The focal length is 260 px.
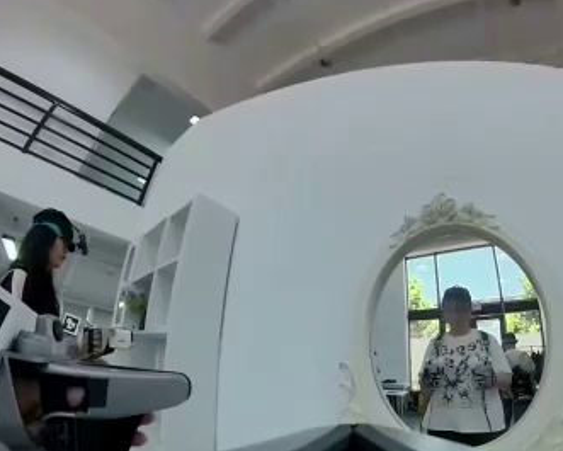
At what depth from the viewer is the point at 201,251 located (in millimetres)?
1215

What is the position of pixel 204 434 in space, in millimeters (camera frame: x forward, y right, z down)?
(878, -382, 842)

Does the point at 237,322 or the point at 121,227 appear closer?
the point at 237,322

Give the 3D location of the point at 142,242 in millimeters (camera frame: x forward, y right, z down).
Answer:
(1712, -923, 77)

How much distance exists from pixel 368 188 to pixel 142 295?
4.671 ft

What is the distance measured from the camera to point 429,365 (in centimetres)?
47.6

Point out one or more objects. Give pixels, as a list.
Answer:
- mirror (463,332)

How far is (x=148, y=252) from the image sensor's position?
1.70m

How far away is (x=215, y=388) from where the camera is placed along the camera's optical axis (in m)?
1.00

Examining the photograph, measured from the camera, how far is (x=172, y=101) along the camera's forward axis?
4506mm

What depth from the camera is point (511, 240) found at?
45.0cm

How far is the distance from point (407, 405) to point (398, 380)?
68 millimetres

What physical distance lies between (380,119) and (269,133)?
74.5cm

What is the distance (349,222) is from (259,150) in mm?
890

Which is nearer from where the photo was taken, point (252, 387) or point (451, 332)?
point (451, 332)

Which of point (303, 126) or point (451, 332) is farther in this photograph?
point (303, 126)

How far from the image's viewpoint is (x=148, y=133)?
14.218ft

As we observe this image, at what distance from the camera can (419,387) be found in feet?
1.52
